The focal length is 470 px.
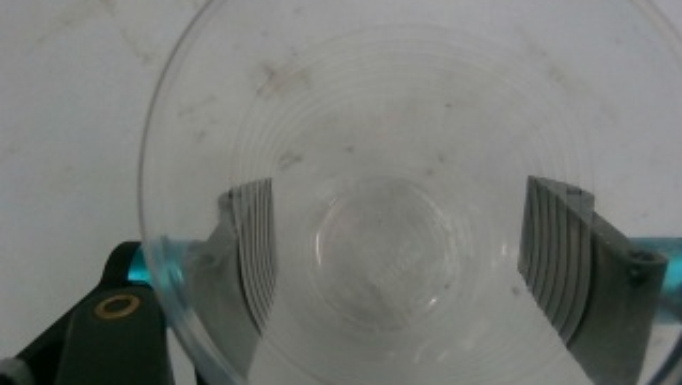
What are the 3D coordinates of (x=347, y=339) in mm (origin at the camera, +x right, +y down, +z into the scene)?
(2, 39, 122)

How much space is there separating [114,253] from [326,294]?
6.2 centimetres

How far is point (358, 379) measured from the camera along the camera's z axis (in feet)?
0.39

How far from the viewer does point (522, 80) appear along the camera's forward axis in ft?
0.53

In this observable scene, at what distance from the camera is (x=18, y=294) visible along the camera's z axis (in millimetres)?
141

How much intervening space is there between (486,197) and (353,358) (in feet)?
0.22

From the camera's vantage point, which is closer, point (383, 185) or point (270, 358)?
point (270, 358)

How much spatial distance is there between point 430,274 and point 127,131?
0.11 m

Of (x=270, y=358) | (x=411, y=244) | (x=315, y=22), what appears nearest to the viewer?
(x=270, y=358)

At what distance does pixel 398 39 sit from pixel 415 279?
0.09 meters

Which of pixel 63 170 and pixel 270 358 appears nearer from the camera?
pixel 270 358

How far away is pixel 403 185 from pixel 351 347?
55 mm

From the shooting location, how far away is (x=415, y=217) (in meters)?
0.15

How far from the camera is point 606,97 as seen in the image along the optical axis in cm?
16.1

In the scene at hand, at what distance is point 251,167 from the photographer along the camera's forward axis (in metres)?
0.15

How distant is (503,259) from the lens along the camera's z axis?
0.471 feet

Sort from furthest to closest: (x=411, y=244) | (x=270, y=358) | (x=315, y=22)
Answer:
1. (x=315, y=22)
2. (x=411, y=244)
3. (x=270, y=358)

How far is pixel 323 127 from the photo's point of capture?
15.7 cm

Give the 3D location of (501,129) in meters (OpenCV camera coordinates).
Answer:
(0.055, -0.021, 0.157)

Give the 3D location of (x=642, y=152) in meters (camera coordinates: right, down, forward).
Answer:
(0.103, -0.013, 0.155)

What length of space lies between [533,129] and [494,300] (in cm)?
6.2

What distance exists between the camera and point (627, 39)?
0.550ft
